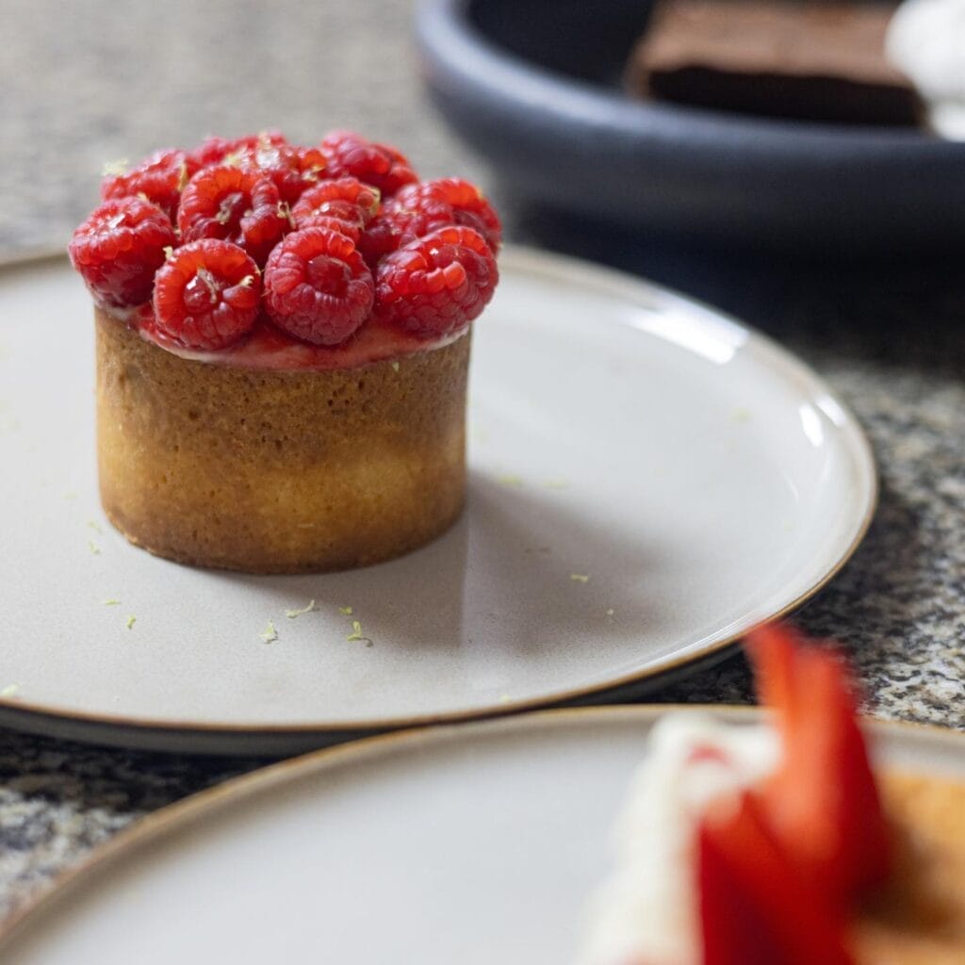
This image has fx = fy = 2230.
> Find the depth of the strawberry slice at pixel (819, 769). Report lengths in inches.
11.8
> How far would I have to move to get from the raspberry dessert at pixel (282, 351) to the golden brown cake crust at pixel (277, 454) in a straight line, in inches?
0.9
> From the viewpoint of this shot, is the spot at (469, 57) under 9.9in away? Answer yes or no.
no
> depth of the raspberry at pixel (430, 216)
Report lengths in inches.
16.3
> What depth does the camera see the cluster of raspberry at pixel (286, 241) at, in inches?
15.5
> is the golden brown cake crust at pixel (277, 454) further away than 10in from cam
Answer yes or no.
yes
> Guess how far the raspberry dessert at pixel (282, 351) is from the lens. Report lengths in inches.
15.8
